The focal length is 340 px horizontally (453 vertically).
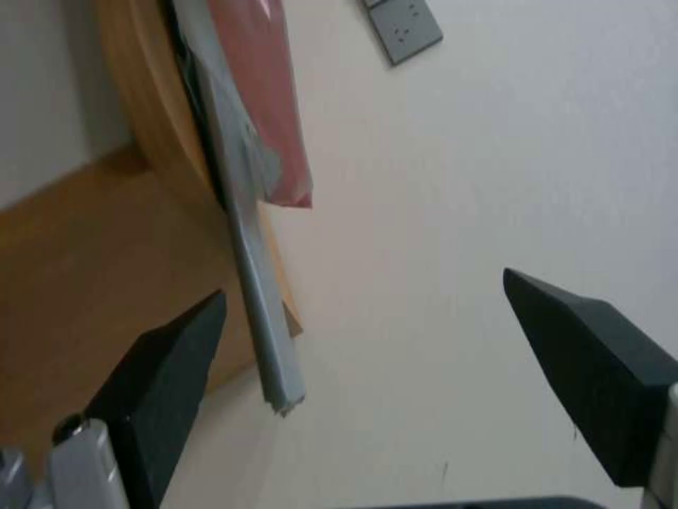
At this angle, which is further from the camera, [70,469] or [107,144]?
[107,144]

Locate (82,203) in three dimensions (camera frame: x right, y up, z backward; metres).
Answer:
(-0.095, 0.015, -0.127)

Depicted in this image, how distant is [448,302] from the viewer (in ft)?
1.428

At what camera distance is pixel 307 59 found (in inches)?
20.92

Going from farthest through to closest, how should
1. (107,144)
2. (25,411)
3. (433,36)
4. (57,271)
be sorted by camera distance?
1. (433,36)
2. (25,411)
3. (57,271)
4. (107,144)

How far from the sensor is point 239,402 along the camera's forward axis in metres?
0.420

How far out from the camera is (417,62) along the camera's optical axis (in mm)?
521

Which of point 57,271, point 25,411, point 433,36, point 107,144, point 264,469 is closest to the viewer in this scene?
point 107,144

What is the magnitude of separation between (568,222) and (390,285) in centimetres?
24.4

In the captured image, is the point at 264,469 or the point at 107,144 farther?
the point at 264,469

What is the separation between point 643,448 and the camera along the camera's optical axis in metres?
0.073

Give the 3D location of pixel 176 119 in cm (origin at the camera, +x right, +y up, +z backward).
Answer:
(-5.9, 3.7, -12.3)

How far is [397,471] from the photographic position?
39.3cm

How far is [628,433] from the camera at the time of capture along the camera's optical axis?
0.074 metres

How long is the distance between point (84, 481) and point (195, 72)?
0.126 metres

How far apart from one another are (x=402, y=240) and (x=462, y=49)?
0.824ft

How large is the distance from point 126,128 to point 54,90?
1.28 inches

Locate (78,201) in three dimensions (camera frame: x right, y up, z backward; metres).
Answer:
(-0.096, 0.015, -0.126)

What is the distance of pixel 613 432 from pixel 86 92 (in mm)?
178

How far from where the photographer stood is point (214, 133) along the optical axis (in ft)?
0.484

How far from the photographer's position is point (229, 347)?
0.332 meters

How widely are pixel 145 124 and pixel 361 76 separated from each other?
0.448m
